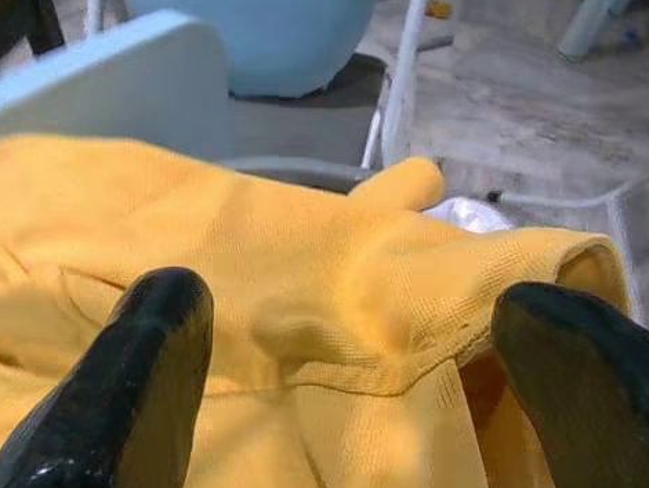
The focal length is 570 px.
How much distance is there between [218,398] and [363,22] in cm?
63.7

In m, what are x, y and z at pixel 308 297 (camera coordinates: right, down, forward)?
(-0.005, 0.016, 0.164)

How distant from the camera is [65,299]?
0.17 meters

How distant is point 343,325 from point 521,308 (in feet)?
0.21

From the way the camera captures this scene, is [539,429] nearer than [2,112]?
Yes

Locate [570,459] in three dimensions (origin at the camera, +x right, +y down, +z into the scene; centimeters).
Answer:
(3.6, 3.1, 8.0)

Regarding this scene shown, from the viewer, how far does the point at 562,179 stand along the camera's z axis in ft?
4.30

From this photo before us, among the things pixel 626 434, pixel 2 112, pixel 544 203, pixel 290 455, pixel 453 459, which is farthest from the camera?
pixel 544 203

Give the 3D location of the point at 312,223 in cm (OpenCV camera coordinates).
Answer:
(-0.4, -0.7, 19.0)

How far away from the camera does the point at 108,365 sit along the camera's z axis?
0.07 metres

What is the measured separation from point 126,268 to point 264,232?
1.76 inches

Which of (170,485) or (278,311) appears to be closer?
(170,485)

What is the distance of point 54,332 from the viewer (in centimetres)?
17.8

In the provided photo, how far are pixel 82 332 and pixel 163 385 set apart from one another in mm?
116

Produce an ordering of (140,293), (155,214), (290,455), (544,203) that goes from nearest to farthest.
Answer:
(140,293) < (290,455) < (155,214) < (544,203)

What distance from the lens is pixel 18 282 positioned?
175 millimetres

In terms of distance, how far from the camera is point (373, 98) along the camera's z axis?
2.520ft

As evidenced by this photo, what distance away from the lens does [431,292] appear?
0.452ft

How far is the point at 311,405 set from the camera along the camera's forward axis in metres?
0.15

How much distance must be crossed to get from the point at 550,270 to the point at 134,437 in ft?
0.31

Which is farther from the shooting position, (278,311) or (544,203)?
(544,203)

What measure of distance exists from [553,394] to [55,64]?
334 millimetres

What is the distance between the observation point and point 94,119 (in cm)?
34.9
